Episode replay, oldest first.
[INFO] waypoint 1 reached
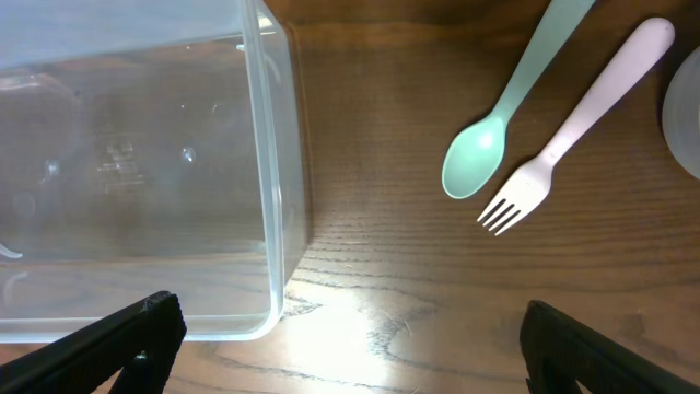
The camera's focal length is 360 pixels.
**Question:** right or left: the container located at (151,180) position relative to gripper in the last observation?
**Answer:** Left.

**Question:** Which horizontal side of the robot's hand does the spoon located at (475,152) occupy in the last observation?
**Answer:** Right.

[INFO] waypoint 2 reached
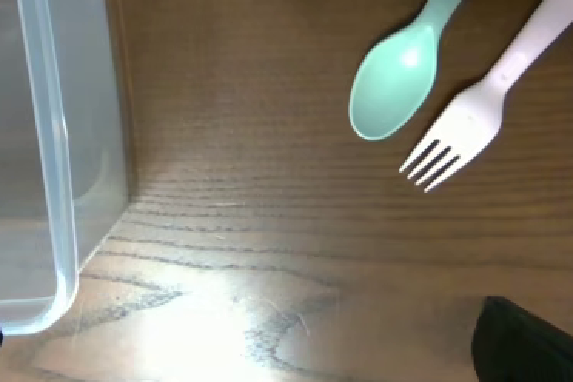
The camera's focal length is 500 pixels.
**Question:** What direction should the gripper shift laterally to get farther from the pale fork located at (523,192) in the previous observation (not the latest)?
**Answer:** Left.

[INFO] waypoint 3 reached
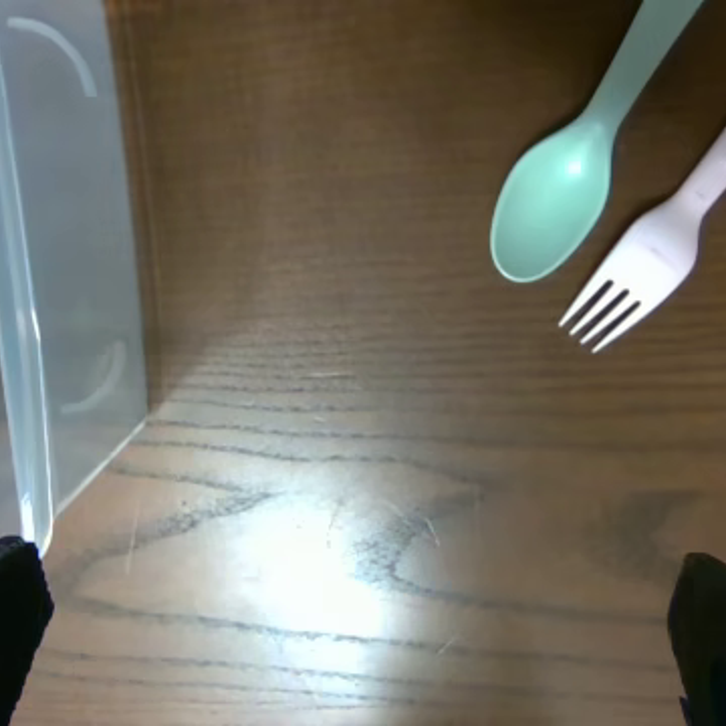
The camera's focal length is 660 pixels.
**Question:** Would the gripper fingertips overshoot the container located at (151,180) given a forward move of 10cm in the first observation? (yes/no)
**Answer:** No.

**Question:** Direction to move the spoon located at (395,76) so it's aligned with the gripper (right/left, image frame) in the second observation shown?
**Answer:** Left.

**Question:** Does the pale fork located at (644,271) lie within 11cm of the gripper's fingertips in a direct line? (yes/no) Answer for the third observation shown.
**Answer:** No.

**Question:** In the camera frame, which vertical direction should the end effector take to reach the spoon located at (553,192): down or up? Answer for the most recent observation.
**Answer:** Up.

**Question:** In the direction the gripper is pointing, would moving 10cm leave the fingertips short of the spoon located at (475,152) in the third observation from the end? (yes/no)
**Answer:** Yes.

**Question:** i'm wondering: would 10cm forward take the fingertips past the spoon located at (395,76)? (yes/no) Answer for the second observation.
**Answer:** No.

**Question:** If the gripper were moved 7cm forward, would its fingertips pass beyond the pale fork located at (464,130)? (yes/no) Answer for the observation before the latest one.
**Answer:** No.

